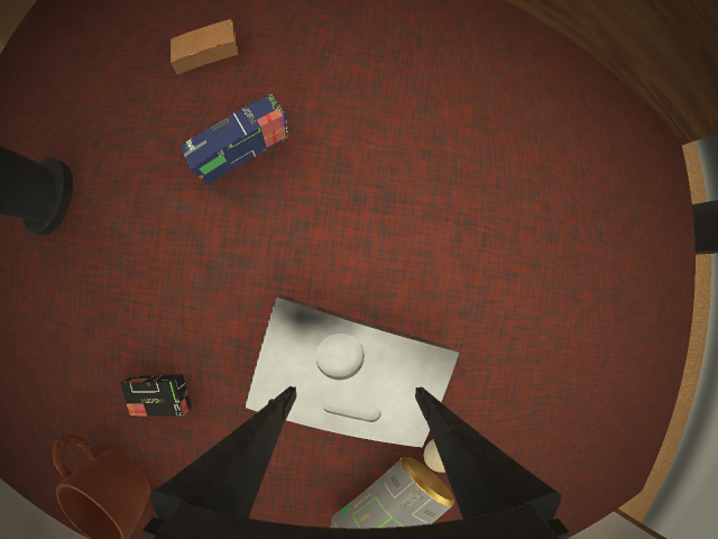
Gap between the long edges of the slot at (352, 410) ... 15 millimetres
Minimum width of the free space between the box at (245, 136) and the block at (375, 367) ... 123 millimetres
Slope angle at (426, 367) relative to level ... 0 degrees
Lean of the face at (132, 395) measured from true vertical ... 90 degrees
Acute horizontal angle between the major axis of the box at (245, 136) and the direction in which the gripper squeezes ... 33 degrees
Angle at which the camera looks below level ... 80 degrees
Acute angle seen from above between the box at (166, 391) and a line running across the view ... 8 degrees
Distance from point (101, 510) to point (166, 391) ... 215 millimetres
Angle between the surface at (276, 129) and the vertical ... 0 degrees
